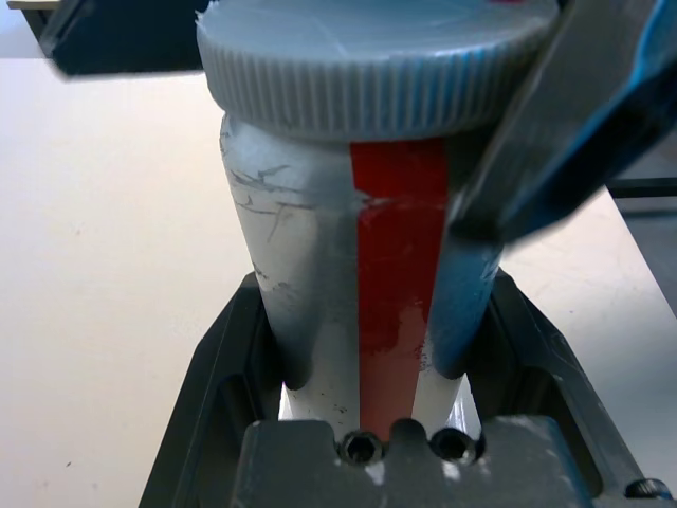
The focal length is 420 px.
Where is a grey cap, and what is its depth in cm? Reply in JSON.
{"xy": [321, 69], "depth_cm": 4.9}
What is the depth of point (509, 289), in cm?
9.7
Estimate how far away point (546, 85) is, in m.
0.051
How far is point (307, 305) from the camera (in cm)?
7.6
